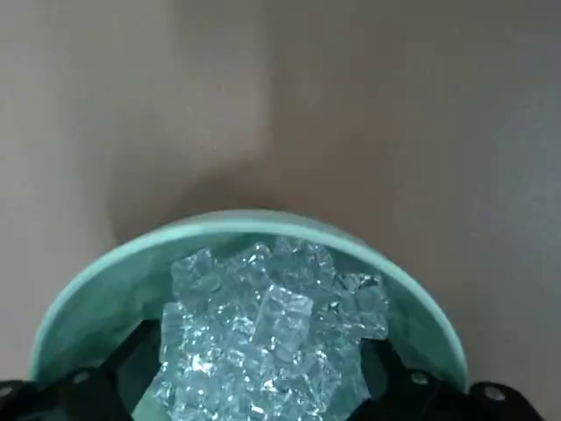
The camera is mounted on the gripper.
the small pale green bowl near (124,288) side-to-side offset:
1.8 inches to the left
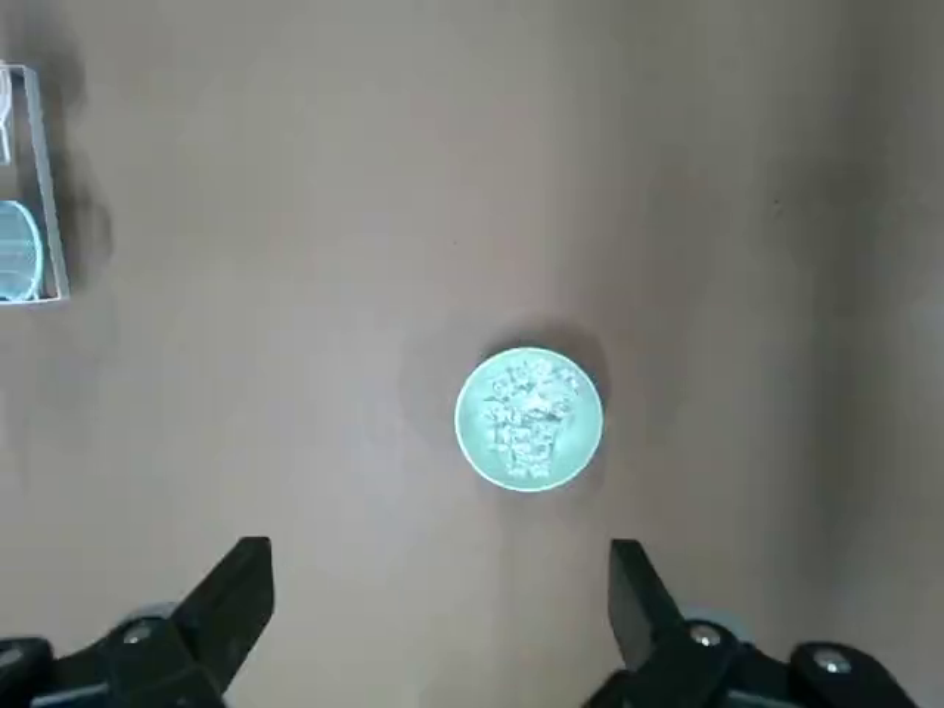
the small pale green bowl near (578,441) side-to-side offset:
4.0 inches to the right
